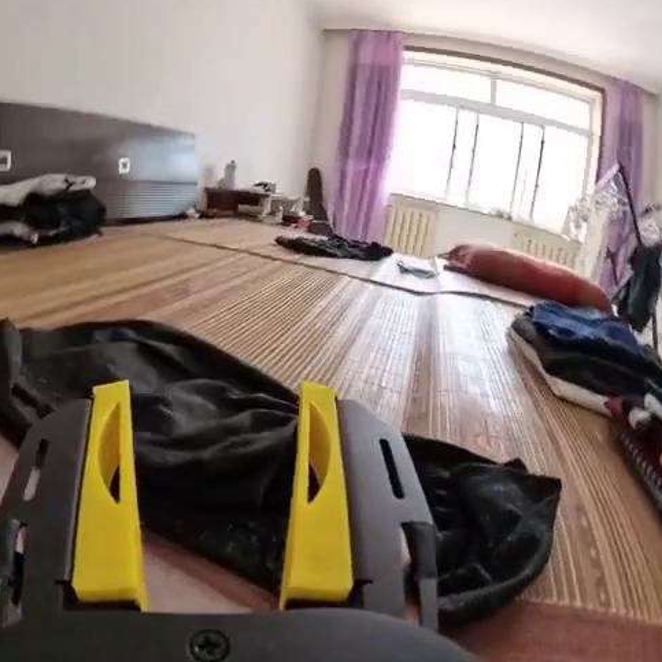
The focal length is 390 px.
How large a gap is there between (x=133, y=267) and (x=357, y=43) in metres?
4.672

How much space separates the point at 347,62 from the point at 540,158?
101.60 inches

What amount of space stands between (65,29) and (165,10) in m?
0.817

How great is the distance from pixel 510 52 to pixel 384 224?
270.8cm

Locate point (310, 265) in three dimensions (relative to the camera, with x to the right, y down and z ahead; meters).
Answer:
(-0.069, -0.232, 1.357)

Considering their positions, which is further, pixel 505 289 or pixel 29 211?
pixel 505 289

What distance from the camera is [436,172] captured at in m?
4.545

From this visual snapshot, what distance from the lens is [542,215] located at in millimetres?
4334

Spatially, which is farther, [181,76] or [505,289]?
[181,76]

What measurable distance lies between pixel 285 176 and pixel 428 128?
1923mm

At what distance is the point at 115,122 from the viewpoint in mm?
1716

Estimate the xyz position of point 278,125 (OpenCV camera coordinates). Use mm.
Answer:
(-439, -2104, 3637)

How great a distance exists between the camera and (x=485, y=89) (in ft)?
13.595

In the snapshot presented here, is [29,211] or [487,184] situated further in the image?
[487,184]

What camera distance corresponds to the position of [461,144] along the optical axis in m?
4.395

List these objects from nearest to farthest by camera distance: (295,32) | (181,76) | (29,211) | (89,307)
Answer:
1. (89,307)
2. (29,211)
3. (181,76)
4. (295,32)

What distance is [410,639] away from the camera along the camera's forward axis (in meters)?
0.048

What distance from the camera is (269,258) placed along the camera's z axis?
1360 millimetres

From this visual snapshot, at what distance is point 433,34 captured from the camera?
12.721 ft

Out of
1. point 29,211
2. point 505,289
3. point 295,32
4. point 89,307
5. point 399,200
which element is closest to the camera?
point 89,307

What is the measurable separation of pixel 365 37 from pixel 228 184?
298.7 centimetres

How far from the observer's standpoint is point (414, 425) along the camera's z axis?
0.520 meters

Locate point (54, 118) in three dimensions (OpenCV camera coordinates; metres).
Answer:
(-1.228, -1.038, 1.327)
